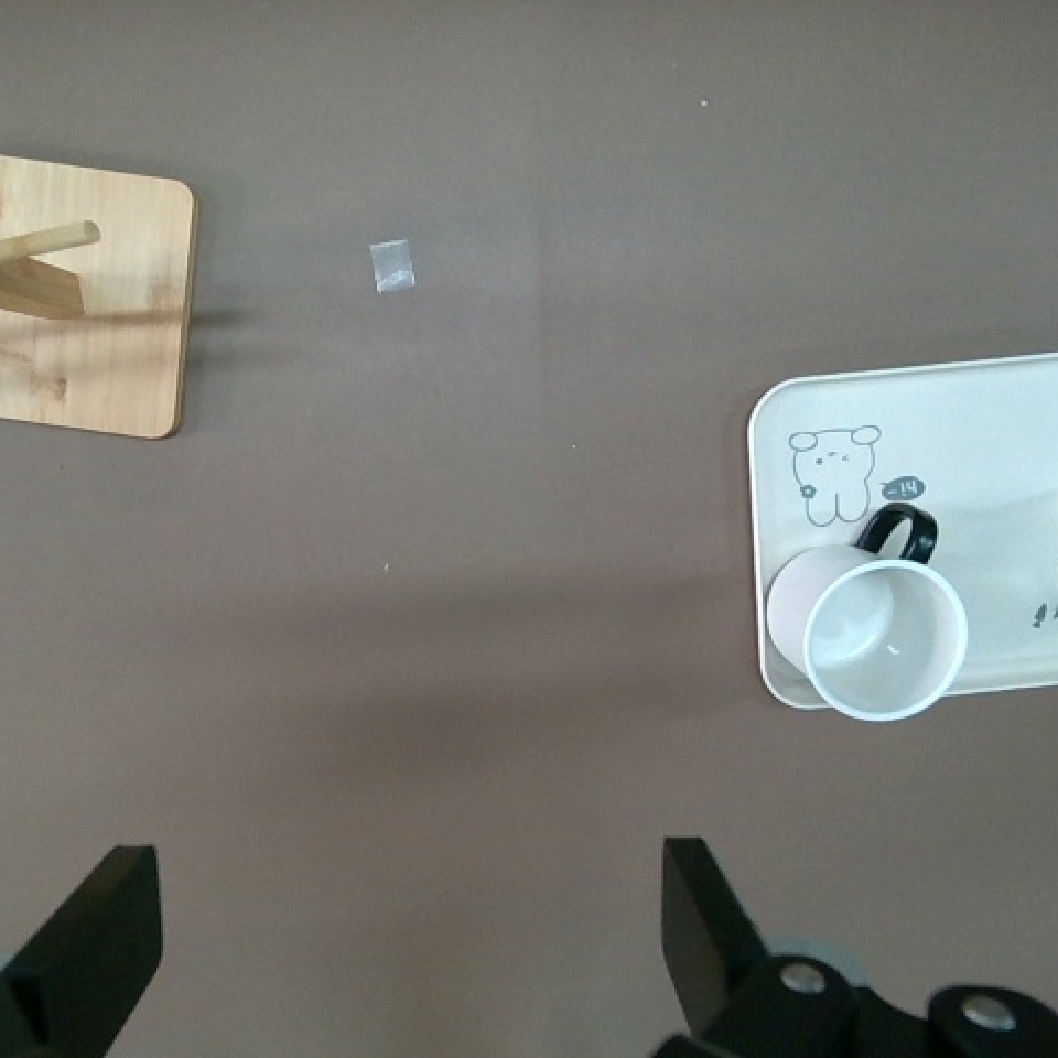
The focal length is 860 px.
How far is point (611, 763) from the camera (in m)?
0.583
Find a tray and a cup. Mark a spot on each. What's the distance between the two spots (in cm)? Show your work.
Tray: pixel (979, 441), depth: about 55.0 cm
Cup: pixel (871, 627), depth: about 57.0 cm
Gap across the image: about 13.7 cm
Depth gap = 57.0 - 55.0 = 2.0 cm
Straight-line distance = sqrt(gap across the image^2 + depth gap^2) = sqrt(13.7^2 + 2.0^2) = 13.8 cm
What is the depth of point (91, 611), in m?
0.569
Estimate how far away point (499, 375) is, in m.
0.546
